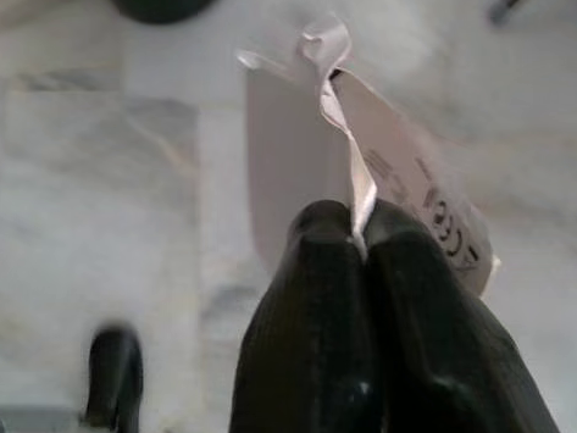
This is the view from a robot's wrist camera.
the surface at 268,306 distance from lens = 67 millimetres
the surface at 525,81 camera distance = 836 millimetres
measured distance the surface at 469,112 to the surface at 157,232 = 537 millimetres
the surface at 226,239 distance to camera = 750 millimetres
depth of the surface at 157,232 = 759 millimetres
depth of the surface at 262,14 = 843 millimetres
